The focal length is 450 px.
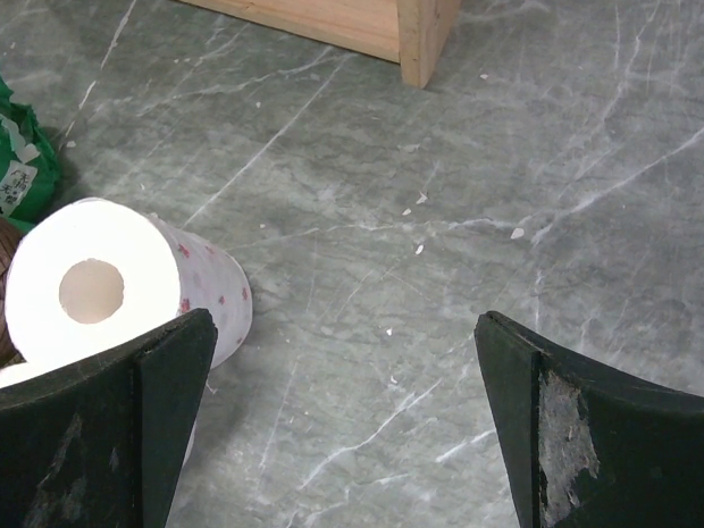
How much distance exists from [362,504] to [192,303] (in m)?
0.193

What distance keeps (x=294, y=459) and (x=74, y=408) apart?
0.287 metres

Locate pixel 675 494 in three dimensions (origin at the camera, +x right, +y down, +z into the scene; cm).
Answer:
(4.5, 3.2, 6.1)

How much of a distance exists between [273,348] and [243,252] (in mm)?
81

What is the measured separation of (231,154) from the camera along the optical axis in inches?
15.05

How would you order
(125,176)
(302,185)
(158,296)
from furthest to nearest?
(125,176), (302,185), (158,296)

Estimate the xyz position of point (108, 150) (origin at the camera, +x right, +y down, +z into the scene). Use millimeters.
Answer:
(-218, -101, 401)

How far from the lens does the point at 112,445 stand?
8.7 cm

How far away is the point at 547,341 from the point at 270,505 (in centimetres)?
29.6

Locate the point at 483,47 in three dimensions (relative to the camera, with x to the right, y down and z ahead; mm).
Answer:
(109, -180, 365)

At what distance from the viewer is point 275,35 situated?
395 mm

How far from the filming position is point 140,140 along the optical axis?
39.7 centimetres

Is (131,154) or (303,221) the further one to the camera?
(131,154)

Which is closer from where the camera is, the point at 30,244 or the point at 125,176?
the point at 30,244

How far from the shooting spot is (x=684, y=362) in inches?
12.07

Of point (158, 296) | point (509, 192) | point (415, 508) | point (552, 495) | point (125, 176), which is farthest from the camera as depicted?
point (125, 176)

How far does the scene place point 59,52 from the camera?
42.5 cm

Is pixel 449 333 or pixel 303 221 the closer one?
pixel 449 333

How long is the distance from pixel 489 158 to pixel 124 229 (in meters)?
0.264

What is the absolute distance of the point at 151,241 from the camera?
253 mm

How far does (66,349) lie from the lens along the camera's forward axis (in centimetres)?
25.1

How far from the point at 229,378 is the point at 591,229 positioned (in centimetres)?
29.9

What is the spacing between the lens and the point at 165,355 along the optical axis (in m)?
0.111
